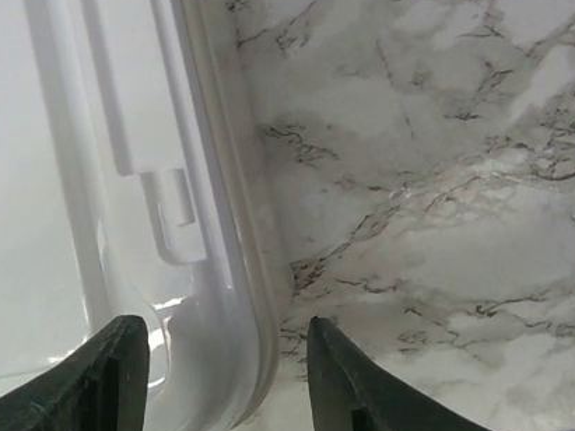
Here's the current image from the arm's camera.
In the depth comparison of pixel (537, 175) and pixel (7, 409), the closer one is pixel (7, 409).
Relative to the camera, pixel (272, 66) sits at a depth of 32.6 cm.
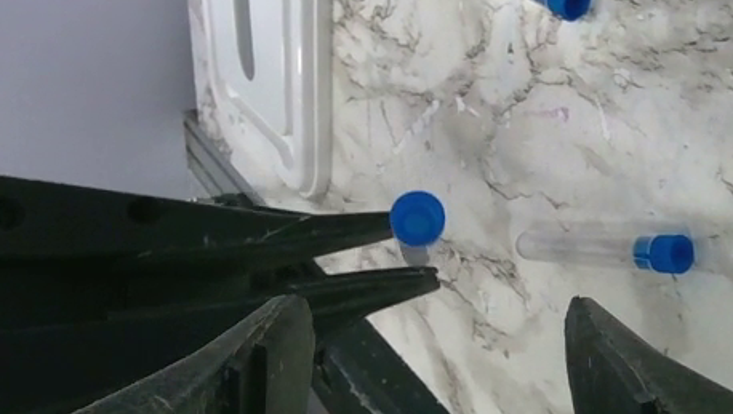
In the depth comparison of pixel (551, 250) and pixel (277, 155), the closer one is pixel (551, 250).
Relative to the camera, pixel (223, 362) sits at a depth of 10.6 cm.
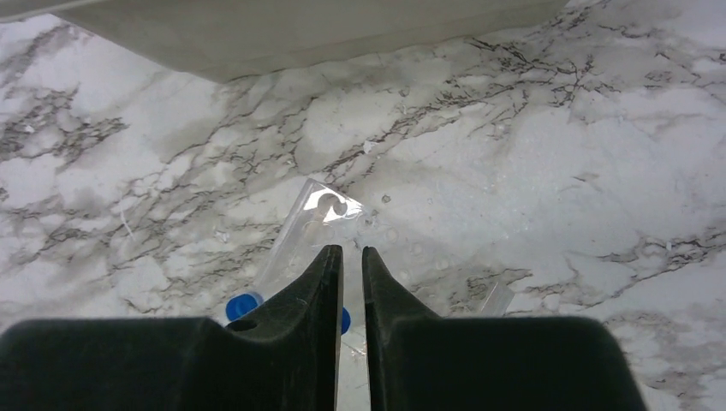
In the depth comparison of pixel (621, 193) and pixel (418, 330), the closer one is pixel (418, 330).
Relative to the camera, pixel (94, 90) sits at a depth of 28.9 cm.
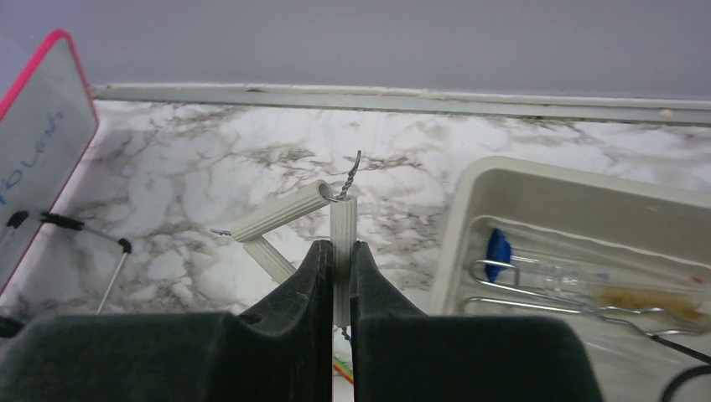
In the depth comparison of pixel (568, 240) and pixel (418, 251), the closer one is pixel (568, 240).
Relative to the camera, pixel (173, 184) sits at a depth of 52.1 cm.
